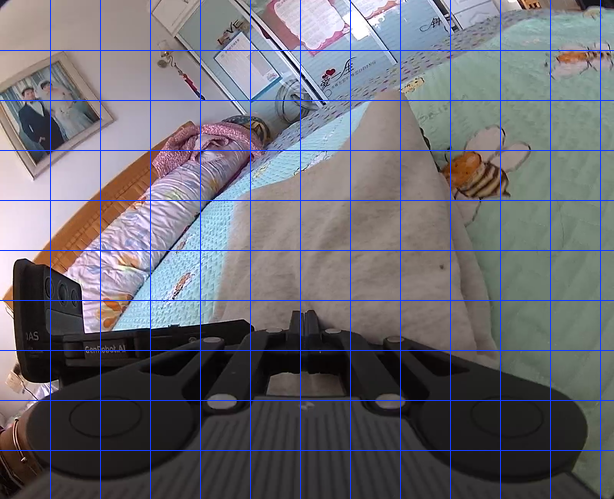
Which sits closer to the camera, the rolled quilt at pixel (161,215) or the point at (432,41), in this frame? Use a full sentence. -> Between the rolled quilt at pixel (161,215) and the point at (432,41), the one more in the foreground is the rolled quilt at pixel (161,215).
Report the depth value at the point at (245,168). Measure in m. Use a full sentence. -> The camera is separated from the point at (245,168) by 1.43 m.
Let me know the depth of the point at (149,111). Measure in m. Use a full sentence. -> From the viewpoint of this photo, the point at (149,111) is 1.70 m away.
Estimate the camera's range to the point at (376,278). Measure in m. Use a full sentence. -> The point at (376,278) sits 0.13 m from the camera.
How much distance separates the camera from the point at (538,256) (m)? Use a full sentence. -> The point at (538,256) sits 0.11 m from the camera.
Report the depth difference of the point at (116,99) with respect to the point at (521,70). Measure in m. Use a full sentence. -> Along the viewing axis, the point at (116,99) lies beyond the point at (521,70) by 1.23 m.
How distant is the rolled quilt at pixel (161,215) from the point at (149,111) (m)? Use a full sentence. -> As the crow flies, the point at (149,111) to the rolled quilt at pixel (161,215) is 1.29 m.
